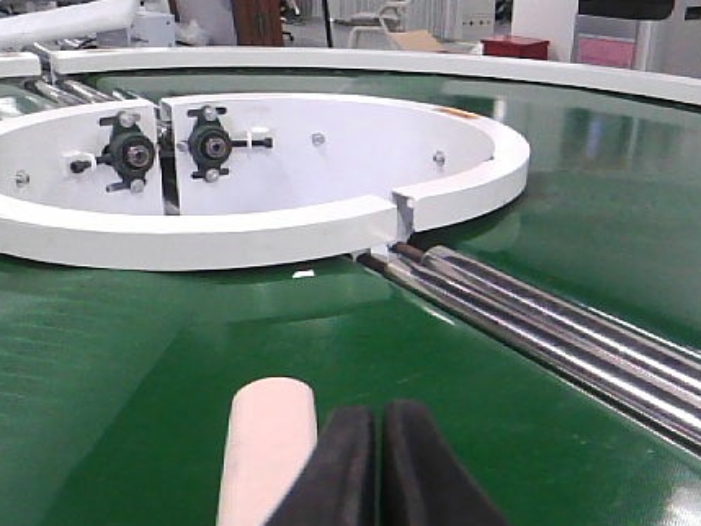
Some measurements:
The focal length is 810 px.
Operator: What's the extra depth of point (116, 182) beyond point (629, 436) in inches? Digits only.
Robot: 25.3
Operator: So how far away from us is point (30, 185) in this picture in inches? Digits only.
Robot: 37.9
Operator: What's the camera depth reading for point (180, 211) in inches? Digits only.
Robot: 46.0
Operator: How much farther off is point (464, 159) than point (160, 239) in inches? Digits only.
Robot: 14.8
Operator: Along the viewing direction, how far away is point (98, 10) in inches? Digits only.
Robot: 76.2
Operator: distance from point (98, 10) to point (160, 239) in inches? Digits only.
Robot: 58.9
